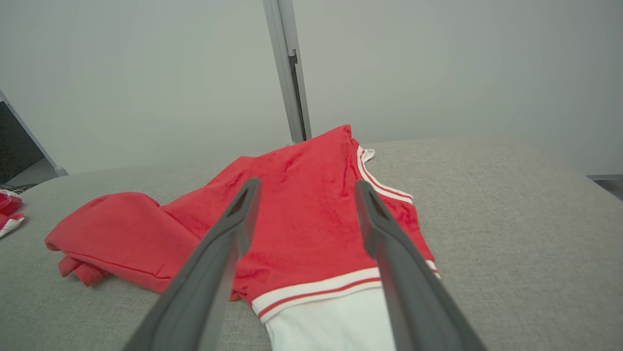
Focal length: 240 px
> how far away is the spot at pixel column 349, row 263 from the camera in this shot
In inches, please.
~8.4 in
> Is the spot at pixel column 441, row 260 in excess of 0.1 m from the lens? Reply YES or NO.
YES
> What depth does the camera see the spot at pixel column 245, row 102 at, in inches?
~27.3 in
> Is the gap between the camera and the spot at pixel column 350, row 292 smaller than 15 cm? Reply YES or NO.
NO
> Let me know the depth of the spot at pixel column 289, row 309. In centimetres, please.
~18.6 cm
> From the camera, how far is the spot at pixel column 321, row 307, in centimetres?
~18.8 cm
